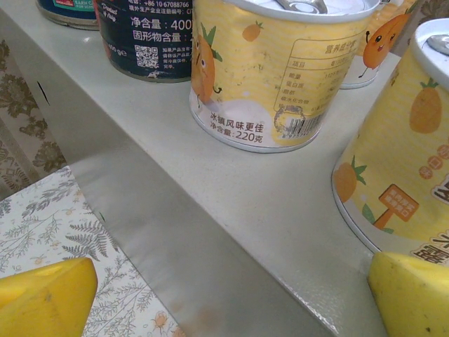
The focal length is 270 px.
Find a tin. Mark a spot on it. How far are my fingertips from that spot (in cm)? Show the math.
Where the fingertips would meet: at (232, 268), depth ≈ 9.4 cm
Tin: at (270, 64), depth ≈ 10.0 cm
Ahead = object depth - fingertip depth = 10.0 - 9.4 = 0.6 cm
Right of the fingertips ≈ 1.4 cm
Down from the fingertips ≈ -7.3 cm
Straight-line distance = √(ahead² + right² + down²) = √(0.6² + 1.4² + (-7.3)²) = 7.5 cm
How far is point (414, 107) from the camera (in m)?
0.075
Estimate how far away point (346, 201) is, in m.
0.108
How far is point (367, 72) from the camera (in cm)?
17.1
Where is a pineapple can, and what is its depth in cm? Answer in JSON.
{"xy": [391, 15], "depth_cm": 14.3}
